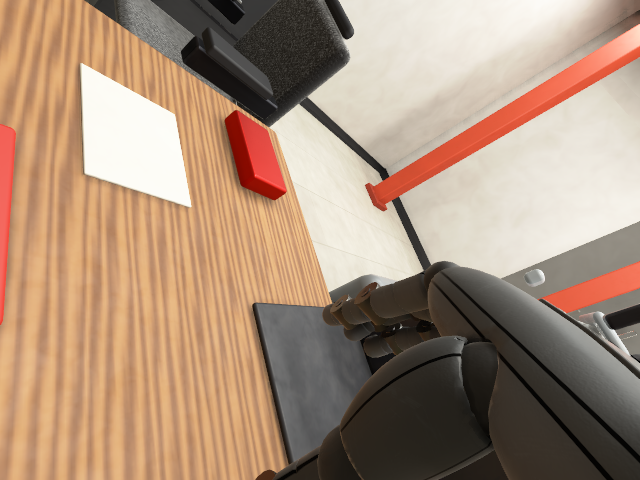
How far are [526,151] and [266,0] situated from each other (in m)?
4.510

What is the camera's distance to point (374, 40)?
3.903 metres

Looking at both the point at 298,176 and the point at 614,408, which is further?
the point at 298,176

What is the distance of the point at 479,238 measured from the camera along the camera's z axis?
526.1 centimetres

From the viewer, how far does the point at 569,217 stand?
4.698 metres

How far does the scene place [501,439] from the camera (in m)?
0.061

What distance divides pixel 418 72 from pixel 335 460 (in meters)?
5.123

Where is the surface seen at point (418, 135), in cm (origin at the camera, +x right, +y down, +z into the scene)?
(161.6, -171.5, 575.2)

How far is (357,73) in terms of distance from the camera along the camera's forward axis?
13.913 ft

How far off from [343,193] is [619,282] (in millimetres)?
3027

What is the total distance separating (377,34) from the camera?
384.7 cm

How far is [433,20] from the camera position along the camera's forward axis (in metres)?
3.904

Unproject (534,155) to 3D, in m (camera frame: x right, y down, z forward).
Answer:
(3.104, -1.223, 5.073)

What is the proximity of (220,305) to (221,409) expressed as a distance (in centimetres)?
18.0

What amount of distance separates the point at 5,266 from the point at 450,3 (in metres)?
4.607

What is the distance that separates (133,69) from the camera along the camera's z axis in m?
0.775

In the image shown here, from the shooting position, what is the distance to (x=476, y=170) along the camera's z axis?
5477 mm

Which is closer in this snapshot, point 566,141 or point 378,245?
point 378,245

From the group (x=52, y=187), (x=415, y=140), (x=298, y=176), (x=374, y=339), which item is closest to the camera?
(x=374, y=339)

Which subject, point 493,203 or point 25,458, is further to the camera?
point 493,203

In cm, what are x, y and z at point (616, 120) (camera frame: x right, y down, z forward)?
(391.0, -157.6, 462.3)

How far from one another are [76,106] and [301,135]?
340.5 cm

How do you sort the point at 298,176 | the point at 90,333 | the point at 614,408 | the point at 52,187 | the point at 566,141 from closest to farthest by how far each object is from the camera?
1. the point at 614,408
2. the point at 90,333
3. the point at 52,187
4. the point at 298,176
5. the point at 566,141
